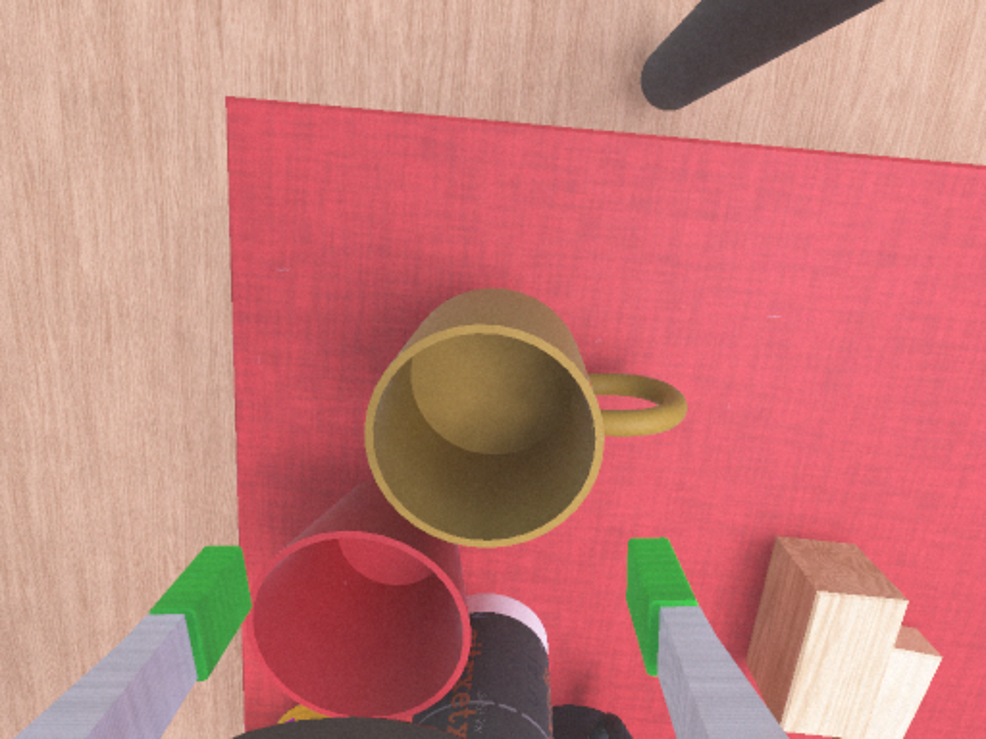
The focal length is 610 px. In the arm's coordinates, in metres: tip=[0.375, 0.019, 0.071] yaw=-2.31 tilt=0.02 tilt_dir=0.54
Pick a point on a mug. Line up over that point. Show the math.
Mug: pixel (499, 420)
Going straight down, the gripper lands at: (477, 388)
Error right in the image ~ 0.010 m
Error up in the image ~ -0.017 m
Image right, in the arm's axes = (cos(yaw), sin(yaw)) = (cos(-2.31), sin(-2.31)) = (-0.674, -0.739)
Image up, in the arm's axes = (-sin(yaw), cos(yaw)) = (0.739, -0.674)
Move = error right * image right + error up * image up = 0.010 * (-0.674, -0.739) + (-0.017) * (0.739, -0.674) = (-0.019, 0.004) m
Goal = tip + move = (0.375, 0.019) + (-0.019, 0.004) = (0.356, 0.023) m
Distance to move = sqrt((-0.019)**2 + 0.004**2) = 0.019 m
Already lined up (within 0.02 m)? 0.019 < 0.02, so yes
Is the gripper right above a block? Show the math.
Block: pixel (823, 636)
Going straight down, the gripper lands at: (477, 388)
Error right in the image ~ 0.152 m
Error up in the image ~ -0.105 m
Image right, in the arm's axes = (cos(yaw), sin(yaw)) = (cos(-2.31), sin(-2.31)) = (-0.674, -0.739)
Image up, in the arm's axes = (-sin(yaw), cos(yaw)) = (0.739, -0.674)
Move = error right * image right + error up * image up = 0.152 * (-0.674, -0.739) + (-0.105) * (0.739, -0.674) = (-0.180, -0.042) m
Goal = tip + move = (0.375, 0.019) + (-0.180, -0.042) = (0.195, -0.023) m
Distance to move = sqrt((-0.180)**2 + (-0.042)**2) = 0.185 m
Lined up (within 0.02 m)? 0.185 >= 0.02, so no
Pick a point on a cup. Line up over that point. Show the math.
Cup: pixel (363, 612)
Going straight down, the gripper lands at: (477, 388)
Error right in the image ~ -0.060 m
Error up in the image ~ -0.109 m
Image right, in the arm's axes = (cos(yaw), sin(yaw)) = (cos(-2.31), sin(-2.31)) = (-0.674, -0.739)
Image up, in the arm's axes = (-sin(yaw), cos(yaw)) = (0.739, -0.674)
Move = error right * image right + error up * image up = -0.060 * (-0.674, -0.739) + (-0.109) * (0.739, -0.674) = (-0.040, 0.118) m
Goal = tip + move = (0.375, 0.019) + (-0.040, 0.118) = (0.335, 0.137) m
Distance to move = sqrt((-0.040)**2 + 0.118**2) = 0.125 m
Already lined up (within 0.02 m)? 0.125 >= 0.02, so no
